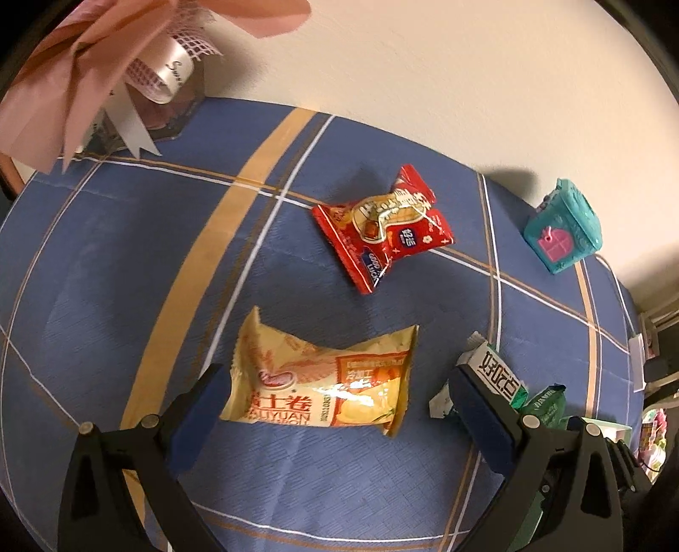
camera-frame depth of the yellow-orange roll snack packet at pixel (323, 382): 11.0 centimetres
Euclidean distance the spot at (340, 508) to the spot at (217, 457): 8.0 centimetres
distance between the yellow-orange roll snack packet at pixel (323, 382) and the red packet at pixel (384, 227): 10.3 centimetres
